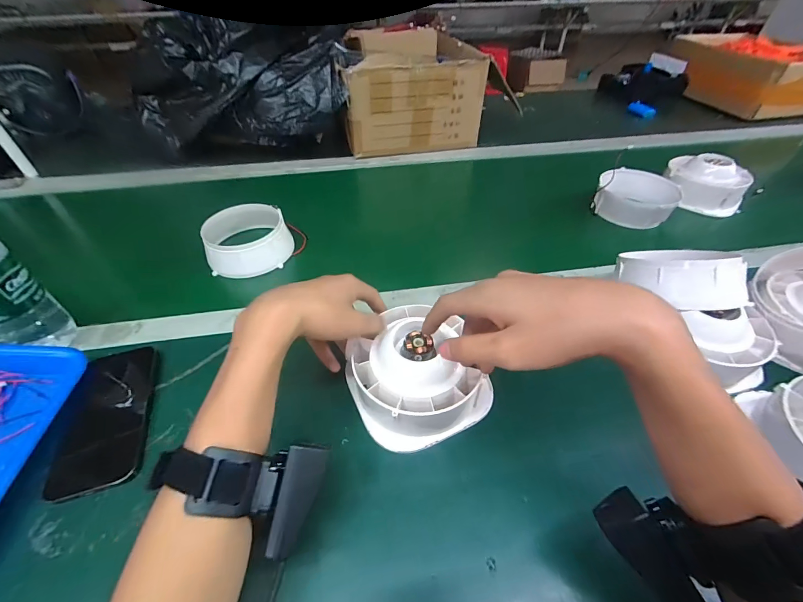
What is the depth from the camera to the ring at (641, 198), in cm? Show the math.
Edges: (593, 199), (681, 198)
Real size across the line of sight ≈ 15.3 cm
Size in pixels = √((681 − 593)² + (199 − 198)²) = 88 px
Focal length ≈ 350 px
Distance = focal length × real size ÷ size in pixels = 350 × 15.3 ÷ 88 = 60.9 cm
